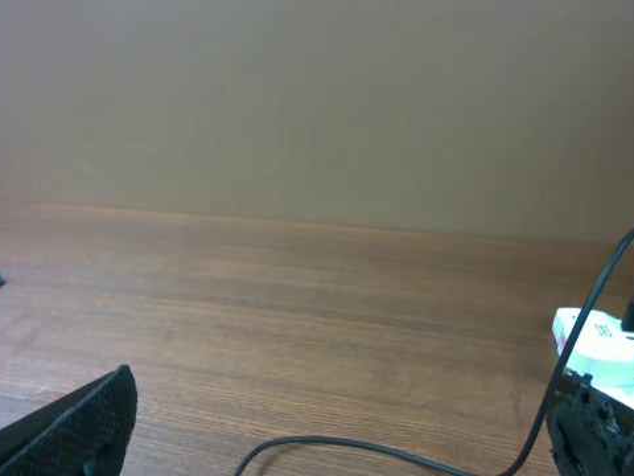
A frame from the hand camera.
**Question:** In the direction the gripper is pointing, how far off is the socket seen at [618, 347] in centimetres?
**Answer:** 17.9

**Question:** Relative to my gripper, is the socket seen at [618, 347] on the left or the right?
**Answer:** right

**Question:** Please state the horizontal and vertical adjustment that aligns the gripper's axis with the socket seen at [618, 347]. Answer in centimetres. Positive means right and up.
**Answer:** (20.0, -13.1)

